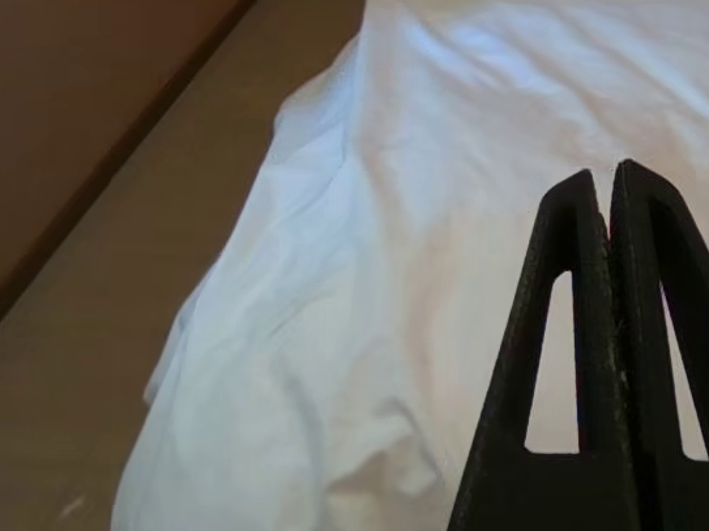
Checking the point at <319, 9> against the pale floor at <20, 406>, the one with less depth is the pale floor at <20, 406>.
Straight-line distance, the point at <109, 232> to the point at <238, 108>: 0.50 m.
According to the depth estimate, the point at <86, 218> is 1.76 m from the camera.
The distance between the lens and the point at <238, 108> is 2.07 m.
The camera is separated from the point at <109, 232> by 1.72 m.
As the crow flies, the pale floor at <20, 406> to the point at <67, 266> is 0.33 m.
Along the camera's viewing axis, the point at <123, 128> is 1.92 m out.
